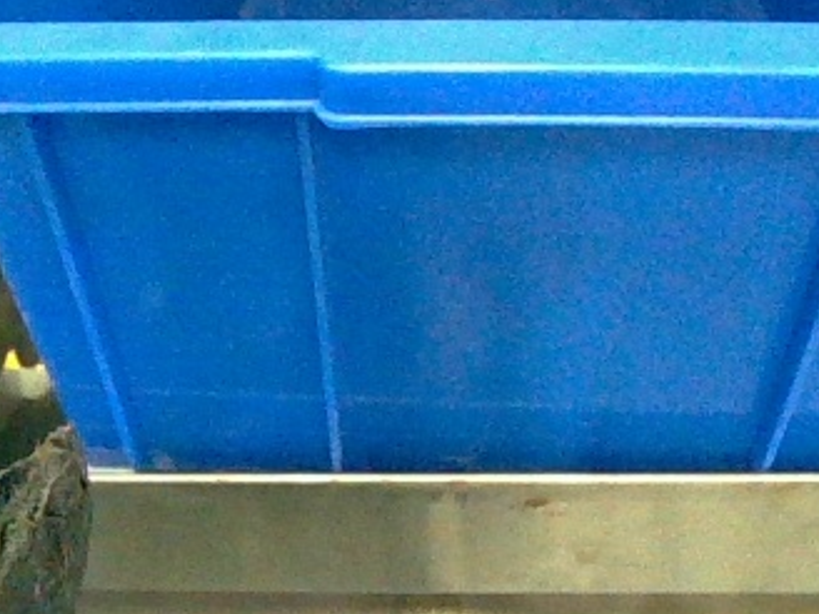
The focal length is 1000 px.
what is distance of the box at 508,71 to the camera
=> The camera is separated from the box at 508,71 by 8.0 in.
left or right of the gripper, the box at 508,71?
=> To bring the tool in line with the box at 508,71, nudge it right.
